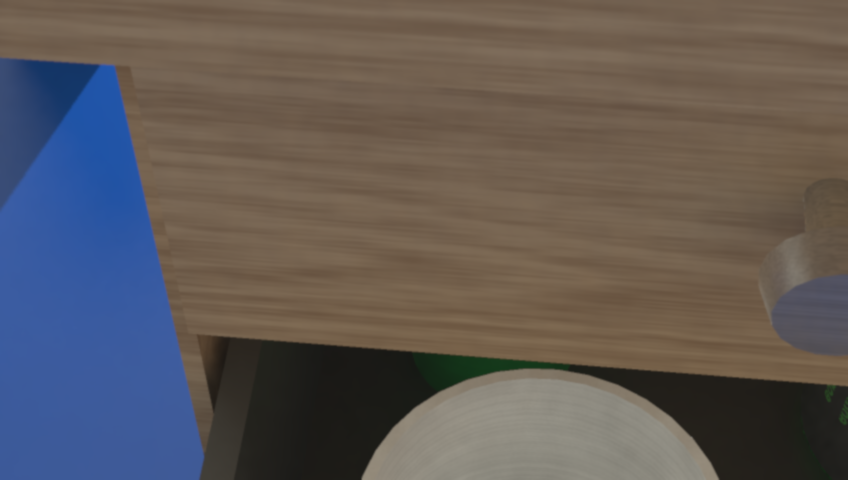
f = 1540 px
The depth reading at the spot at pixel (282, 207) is 30.6cm.
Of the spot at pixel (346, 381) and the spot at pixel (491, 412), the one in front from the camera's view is the spot at pixel (491, 412).
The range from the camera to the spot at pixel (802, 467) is 47.1cm.
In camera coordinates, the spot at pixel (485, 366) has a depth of 45.9cm.
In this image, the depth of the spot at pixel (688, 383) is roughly 49.1cm.
